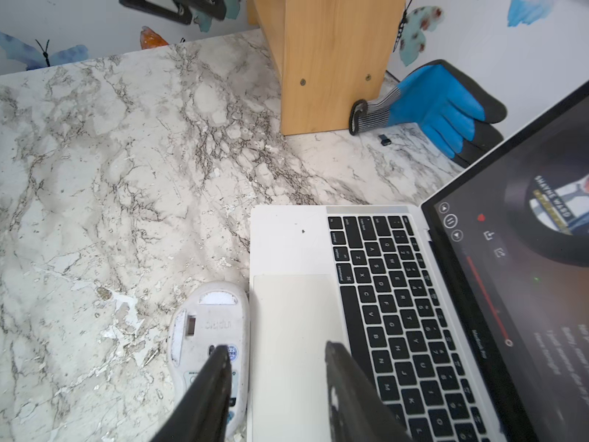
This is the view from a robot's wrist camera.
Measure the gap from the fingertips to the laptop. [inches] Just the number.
9.8
